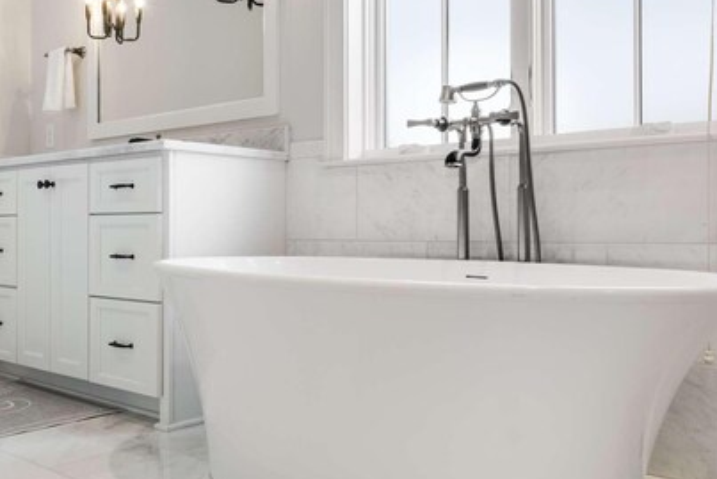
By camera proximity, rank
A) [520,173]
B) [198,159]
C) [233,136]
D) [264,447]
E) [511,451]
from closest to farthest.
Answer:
[511,451] < [264,447] < [520,173] < [198,159] < [233,136]

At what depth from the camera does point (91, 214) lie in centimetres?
268

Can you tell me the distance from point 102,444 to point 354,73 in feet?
4.91

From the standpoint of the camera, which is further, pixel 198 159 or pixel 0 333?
pixel 0 333

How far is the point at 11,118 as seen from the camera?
4006 millimetres

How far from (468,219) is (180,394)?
1.11 metres

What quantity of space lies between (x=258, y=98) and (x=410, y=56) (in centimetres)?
64

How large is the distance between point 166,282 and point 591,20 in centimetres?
148

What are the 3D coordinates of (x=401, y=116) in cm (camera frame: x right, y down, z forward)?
(16, -46, 270)

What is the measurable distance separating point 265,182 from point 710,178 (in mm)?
1567

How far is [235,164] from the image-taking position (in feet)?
8.58

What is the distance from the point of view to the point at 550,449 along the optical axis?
130cm

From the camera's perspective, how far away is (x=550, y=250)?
207cm

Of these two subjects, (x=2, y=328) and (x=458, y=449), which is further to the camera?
(x=2, y=328)

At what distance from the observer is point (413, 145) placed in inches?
101

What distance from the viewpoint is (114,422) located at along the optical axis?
2.54 m

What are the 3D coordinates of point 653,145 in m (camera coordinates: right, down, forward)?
(0.79, -0.25, 1.87)

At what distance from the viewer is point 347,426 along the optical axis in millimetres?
1509

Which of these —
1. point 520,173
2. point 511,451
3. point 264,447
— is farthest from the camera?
point 520,173

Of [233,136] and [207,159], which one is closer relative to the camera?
[207,159]

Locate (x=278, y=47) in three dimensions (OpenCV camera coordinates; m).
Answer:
(-0.31, -0.75, 2.83)

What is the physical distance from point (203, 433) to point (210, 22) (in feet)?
5.59

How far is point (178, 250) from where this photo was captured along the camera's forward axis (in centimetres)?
244
